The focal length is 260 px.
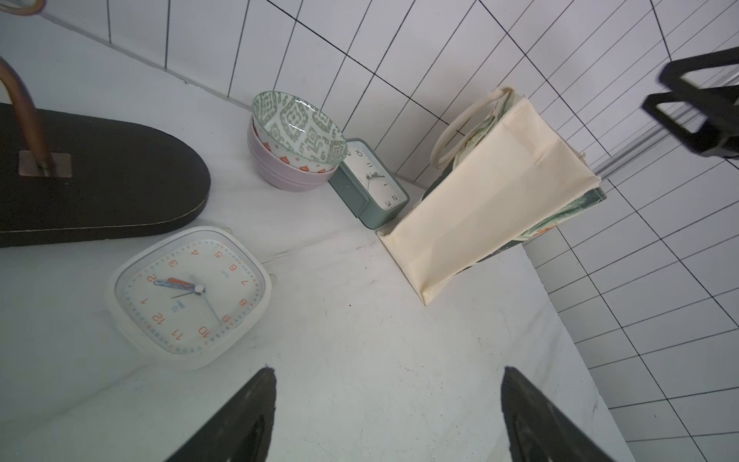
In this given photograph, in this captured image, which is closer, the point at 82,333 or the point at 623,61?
the point at 82,333

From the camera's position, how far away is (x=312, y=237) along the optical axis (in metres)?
0.341

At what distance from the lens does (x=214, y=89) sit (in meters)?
0.405

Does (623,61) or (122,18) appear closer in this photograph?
(122,18)

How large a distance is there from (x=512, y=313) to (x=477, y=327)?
0.142m

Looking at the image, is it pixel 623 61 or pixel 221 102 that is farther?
pixel 623 61

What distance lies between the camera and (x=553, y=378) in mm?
498

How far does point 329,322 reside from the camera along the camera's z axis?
0.291 metres

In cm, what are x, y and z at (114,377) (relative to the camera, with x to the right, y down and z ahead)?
(-18.3, 9.3, 17.7)

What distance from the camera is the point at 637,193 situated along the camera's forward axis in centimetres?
64.6

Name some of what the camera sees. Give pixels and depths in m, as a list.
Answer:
- white square alarm clock [188,295]: 0.198 m

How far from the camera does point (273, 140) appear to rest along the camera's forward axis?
27.8 cm

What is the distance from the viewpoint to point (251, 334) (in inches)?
9.39

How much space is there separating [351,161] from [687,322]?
0.747 meters

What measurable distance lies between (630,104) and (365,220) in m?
0.640

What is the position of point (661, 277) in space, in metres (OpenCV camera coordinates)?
(0.625, 0.096, 0.580)

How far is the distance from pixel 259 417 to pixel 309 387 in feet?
0.602

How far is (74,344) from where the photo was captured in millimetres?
175
